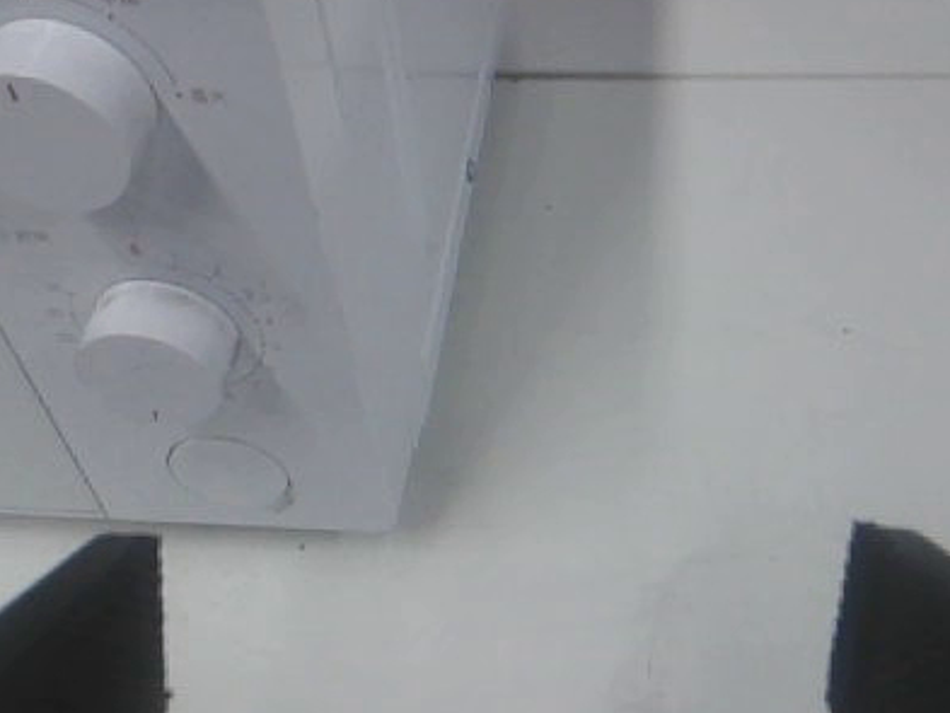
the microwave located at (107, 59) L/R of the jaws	left
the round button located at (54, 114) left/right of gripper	left
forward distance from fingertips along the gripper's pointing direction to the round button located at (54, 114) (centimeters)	13.7
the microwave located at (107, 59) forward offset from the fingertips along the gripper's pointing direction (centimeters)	14.5
